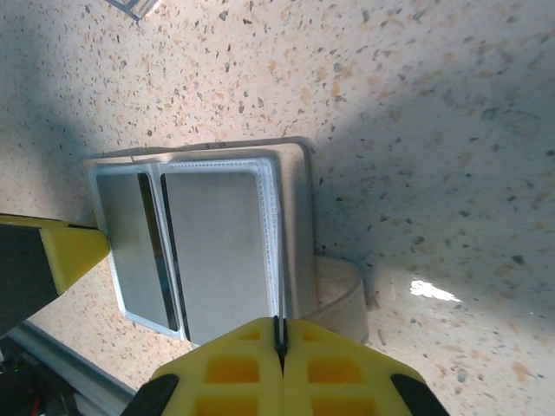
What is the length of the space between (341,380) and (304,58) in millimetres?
96

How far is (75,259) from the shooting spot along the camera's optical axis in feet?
0.593

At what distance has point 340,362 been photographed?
7.1 cm

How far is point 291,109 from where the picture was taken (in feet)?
0.395

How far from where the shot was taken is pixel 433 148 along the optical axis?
97mm

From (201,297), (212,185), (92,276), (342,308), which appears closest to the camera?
(342,308)

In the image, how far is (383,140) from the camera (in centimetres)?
10.5

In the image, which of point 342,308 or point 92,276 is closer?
point 342,308

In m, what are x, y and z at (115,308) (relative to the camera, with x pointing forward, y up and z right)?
(0.244, -0.070, -0.118)

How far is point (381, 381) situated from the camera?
0.199ft

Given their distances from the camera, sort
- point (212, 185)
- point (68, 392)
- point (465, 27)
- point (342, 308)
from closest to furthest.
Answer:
1. point (465, 27)
2. point (342, 308)
3. point (212, 185)
4. point (68, 392)

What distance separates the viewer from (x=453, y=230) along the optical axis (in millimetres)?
99

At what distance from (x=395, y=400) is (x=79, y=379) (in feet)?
1.254

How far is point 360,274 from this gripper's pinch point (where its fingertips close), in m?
0.040

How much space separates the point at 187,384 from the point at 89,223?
0.688ft

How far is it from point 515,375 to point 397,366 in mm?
60

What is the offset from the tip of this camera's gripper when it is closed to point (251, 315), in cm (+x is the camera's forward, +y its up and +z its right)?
(4.9, -0.9, -1.3)

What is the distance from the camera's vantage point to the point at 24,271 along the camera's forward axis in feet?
0.535

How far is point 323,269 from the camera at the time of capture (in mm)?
126

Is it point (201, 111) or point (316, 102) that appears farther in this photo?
point (201, 111)

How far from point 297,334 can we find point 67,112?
21.5 centimetres

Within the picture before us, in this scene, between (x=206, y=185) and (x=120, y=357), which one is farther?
(x=120, y=357)

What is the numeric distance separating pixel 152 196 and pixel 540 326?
0.512 feet

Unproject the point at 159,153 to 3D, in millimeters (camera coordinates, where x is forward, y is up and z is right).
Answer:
(166, 28, -59)

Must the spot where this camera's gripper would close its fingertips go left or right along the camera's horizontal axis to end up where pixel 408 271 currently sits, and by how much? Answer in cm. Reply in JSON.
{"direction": "right", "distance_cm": 4.1}

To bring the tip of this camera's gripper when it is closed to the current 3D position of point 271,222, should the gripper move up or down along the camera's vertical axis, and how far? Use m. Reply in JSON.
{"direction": "up", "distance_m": 0.031}

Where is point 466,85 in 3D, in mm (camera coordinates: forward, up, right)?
(88, 33, 49)
